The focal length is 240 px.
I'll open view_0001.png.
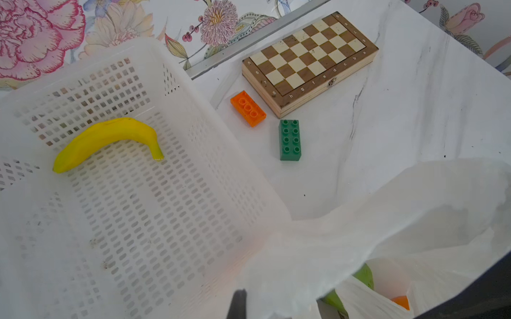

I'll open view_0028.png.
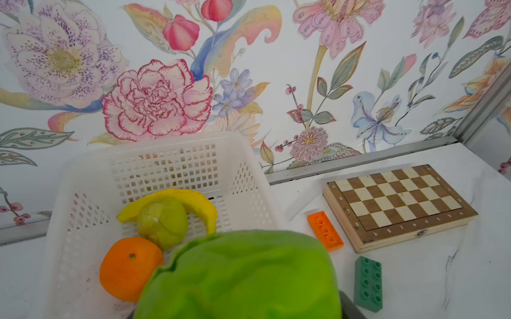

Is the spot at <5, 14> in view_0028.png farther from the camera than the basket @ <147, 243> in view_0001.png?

No

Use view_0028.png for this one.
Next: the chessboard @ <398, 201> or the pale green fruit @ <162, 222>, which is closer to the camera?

pale green fruit

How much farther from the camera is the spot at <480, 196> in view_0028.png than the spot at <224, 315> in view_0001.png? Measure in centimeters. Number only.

28.8

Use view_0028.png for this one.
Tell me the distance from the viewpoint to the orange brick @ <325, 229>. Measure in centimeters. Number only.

40.9

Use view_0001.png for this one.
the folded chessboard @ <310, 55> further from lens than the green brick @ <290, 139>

Yes

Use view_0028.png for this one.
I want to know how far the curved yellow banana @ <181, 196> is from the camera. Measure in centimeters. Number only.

38.4

